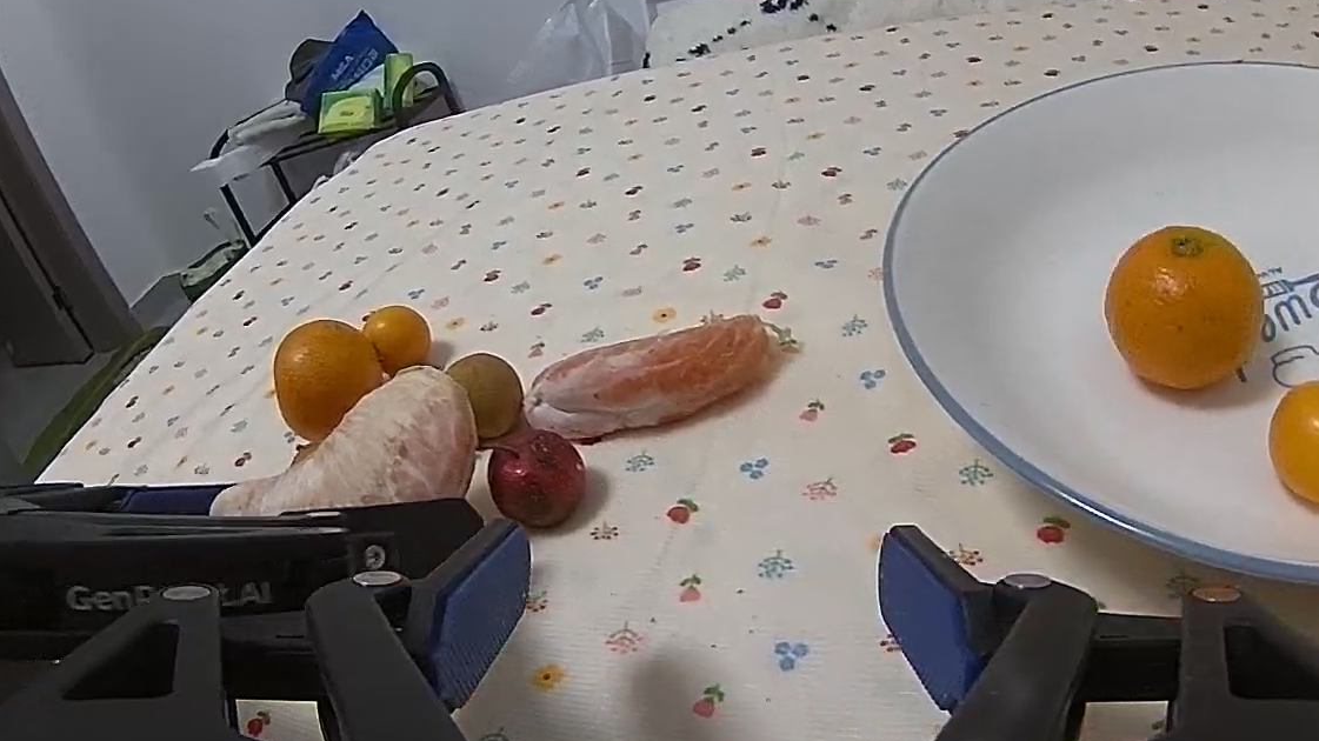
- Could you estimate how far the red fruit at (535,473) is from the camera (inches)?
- Maybe 8.5 in.
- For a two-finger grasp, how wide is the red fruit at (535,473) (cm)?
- About 2.5 cm.
